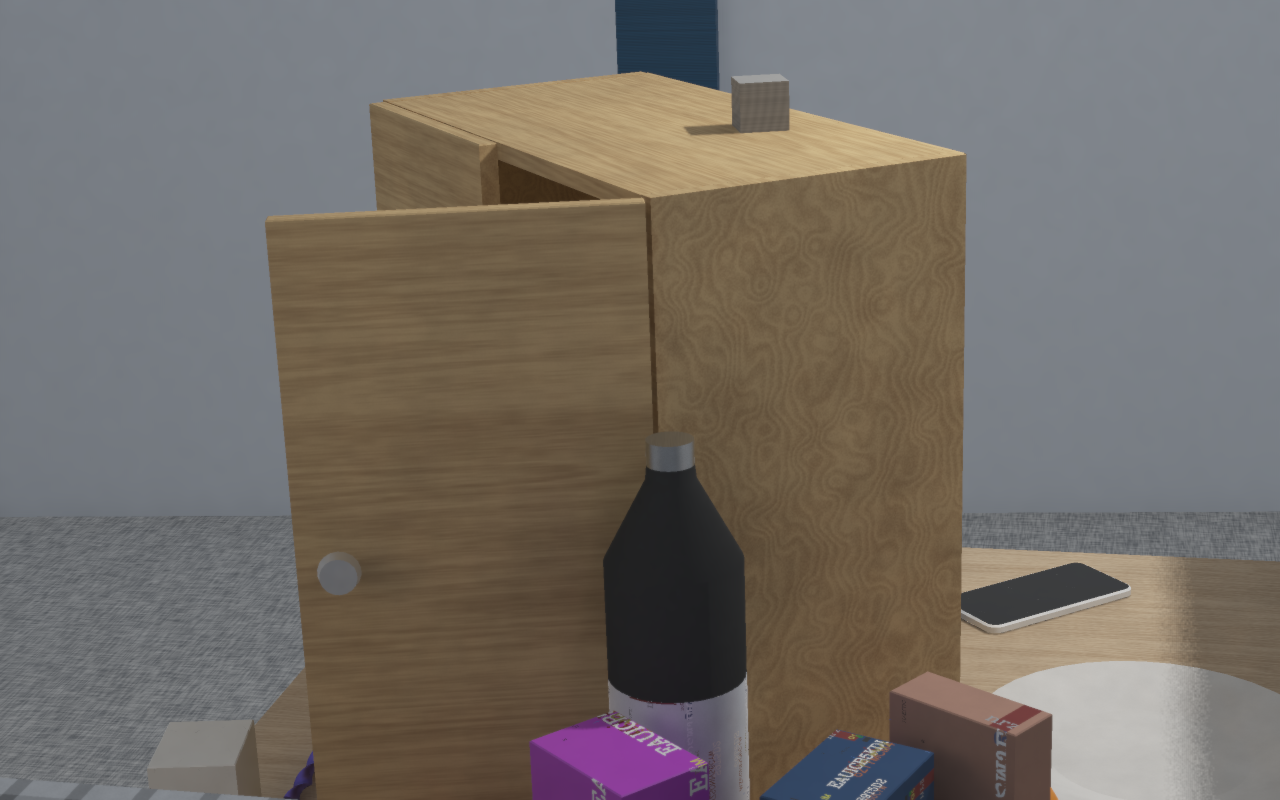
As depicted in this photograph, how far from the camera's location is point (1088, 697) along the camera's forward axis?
5.196 feet

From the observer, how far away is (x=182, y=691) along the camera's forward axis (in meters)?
3.67

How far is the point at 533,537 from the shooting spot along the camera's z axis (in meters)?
1.33

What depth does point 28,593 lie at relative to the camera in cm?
413.1

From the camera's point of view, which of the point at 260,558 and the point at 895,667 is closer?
the point at 895,667

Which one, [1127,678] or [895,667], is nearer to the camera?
[895,667]

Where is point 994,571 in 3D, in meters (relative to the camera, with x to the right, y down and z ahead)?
(0.318, 0.154, 1.856)

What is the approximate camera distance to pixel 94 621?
398.3 cm

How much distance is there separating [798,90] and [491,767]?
2.93 meters

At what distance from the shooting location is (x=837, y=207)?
134.2 centimetres

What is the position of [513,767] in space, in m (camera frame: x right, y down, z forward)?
(-0.084, 0.245, 1.377)

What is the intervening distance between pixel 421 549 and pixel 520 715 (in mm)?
134

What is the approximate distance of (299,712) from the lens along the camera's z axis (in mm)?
1629

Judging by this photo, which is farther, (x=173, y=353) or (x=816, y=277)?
(x=173, y=353)

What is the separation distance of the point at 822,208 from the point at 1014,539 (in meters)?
2.99

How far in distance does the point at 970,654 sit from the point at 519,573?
504 mm

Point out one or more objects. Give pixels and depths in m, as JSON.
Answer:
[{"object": "plate", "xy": [1155, 732], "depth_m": 1.536}, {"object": "phone", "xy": [1039, 597], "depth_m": 1.775}]

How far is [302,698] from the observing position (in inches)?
65.09
